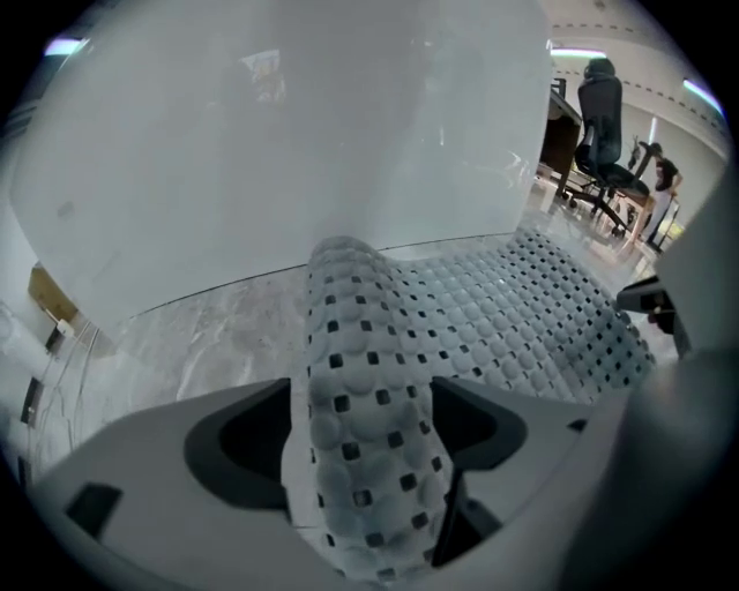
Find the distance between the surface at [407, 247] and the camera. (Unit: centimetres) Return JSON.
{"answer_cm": 30.5}
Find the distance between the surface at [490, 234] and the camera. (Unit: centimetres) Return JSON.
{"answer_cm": 33.8}
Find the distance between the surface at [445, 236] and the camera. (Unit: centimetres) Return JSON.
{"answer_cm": 31.0}
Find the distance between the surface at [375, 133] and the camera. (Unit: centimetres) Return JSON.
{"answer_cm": 18.4}
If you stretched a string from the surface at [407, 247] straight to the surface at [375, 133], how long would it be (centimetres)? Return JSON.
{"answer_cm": 18.9}
